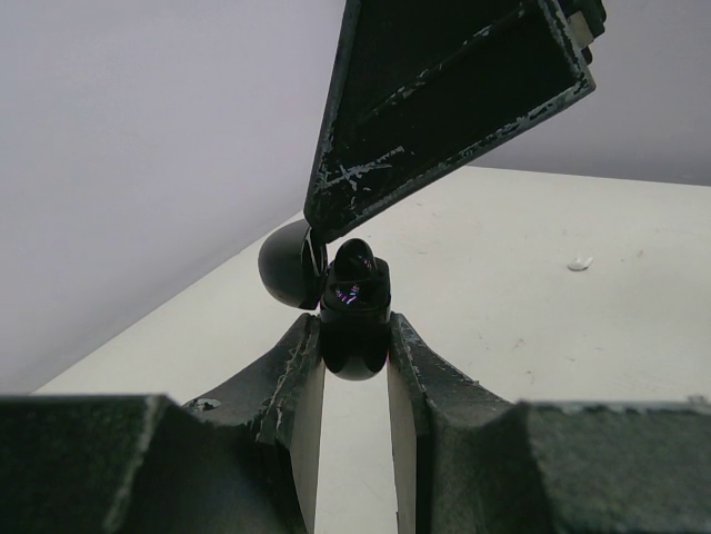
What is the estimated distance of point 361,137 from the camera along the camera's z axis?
0.394 ft

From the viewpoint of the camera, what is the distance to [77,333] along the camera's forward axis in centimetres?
57.0

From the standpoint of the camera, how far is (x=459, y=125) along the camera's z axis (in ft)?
0.369

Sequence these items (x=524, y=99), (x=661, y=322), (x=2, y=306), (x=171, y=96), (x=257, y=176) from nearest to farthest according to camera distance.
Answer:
(x=524, y=99) < (x=661, y=322) < (x=2, y=306) < (x=171, y=96) < (x=257, y=176)

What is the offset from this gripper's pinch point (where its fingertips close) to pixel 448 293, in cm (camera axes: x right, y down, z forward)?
(11.1, 0.8, 37.4)

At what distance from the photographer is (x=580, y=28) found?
11.4 centimetres

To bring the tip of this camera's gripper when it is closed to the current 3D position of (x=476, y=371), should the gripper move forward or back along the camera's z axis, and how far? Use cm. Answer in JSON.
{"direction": "forward", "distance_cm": 26.9}

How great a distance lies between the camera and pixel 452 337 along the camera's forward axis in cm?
46.0

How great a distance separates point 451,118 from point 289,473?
0.091 metres

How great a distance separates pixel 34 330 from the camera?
1.746 ft

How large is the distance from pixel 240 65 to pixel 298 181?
0.223m

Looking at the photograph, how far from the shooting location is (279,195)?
2.586 ft

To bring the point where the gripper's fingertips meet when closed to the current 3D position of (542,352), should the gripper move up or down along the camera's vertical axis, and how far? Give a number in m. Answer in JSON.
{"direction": "down", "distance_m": 0.060}

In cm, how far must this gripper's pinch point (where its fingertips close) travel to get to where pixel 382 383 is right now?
29.5

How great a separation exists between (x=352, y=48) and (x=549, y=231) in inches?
21.41

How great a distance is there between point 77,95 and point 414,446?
60.9cm

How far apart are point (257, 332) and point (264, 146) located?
0.357 meters

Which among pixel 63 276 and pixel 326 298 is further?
pixel 63 276

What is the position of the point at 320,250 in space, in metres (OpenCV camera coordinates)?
(-0.011, -0.006, 0.130)

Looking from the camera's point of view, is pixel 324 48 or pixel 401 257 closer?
pixel 401 257

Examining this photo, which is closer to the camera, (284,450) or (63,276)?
(284,450)

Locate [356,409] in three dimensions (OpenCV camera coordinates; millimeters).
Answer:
(0, 130, 408)

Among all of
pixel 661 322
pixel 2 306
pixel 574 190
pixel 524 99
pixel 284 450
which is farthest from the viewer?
pixel 574 190

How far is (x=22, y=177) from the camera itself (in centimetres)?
49.0

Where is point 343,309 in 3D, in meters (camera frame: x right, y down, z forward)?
(-0.003, 0.010, 0.118)

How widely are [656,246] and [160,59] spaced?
675 millimetres

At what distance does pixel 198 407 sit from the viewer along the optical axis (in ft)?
0.237
